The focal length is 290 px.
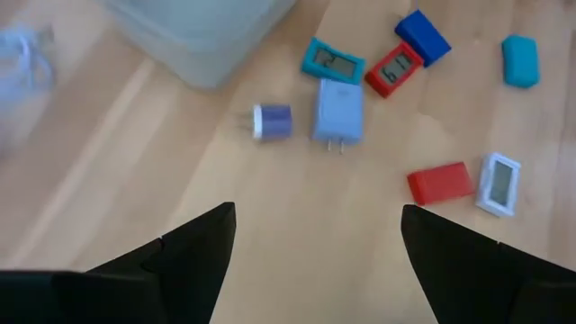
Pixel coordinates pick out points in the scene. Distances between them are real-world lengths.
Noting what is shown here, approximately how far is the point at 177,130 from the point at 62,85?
110 mm

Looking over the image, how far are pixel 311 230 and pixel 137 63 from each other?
234 millimetres

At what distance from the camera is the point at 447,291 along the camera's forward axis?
0.079 meters

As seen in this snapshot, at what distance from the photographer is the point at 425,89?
1.115 feet

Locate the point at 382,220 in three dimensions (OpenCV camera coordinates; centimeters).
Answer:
(9.2, 5.5, 29.0)

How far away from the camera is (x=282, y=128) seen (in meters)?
0.264

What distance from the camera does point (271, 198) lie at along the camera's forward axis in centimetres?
27.4

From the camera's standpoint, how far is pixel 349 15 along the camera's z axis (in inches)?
13.60

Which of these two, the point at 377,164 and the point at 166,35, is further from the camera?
the point at 377,164

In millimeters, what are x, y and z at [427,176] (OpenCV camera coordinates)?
(138, 12, 292)

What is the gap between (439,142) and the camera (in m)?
0.325

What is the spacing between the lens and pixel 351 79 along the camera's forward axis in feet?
1.009

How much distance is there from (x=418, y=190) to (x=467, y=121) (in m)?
0.120

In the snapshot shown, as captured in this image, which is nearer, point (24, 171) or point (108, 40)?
point (24, 171)

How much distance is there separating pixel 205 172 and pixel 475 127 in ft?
1.014

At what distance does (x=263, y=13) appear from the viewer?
0.278m

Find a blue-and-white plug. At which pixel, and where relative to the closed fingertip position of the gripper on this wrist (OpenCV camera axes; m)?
(273, 121), offset (-0.026, -0.059, 0.151)

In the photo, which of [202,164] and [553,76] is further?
[553,76]
